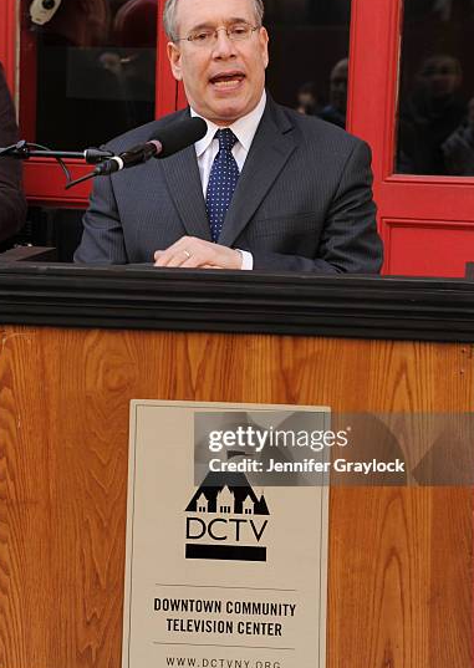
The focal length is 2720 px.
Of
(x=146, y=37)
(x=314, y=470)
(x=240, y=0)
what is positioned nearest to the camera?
(x=314, y=470)

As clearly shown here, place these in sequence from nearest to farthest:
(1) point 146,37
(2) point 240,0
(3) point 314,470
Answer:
(3) point 314,470 < (2) point 240,0 < (1) point 146,37

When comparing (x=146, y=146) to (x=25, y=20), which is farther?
(x=25, y=20)

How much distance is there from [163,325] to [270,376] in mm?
172

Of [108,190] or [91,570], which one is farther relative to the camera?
[108,190]

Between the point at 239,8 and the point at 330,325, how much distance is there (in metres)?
1.66

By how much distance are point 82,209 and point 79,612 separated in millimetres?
3834

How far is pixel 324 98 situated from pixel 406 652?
4.04 meters

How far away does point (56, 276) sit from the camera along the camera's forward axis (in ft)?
12.8

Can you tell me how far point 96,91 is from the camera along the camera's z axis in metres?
7.67

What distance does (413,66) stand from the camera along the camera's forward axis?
7110mm

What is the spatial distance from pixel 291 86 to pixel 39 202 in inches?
33.7

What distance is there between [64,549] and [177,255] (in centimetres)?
69

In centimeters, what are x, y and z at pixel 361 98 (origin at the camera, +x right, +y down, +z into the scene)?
(33, -61, 712)

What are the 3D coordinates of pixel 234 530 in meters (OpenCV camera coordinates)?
(0.00, 0.28, 3.83)

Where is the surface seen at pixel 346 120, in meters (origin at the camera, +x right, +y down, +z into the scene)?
(0.29, -0.57, 7.21)

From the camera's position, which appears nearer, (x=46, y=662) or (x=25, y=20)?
(x=46, y=662)

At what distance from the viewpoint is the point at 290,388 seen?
3.78 meters

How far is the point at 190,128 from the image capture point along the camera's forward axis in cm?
440

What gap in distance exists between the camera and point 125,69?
7614 millimetres

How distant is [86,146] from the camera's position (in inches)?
306

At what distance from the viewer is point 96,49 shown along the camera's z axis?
766 centimetres

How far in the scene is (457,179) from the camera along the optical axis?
276 inches
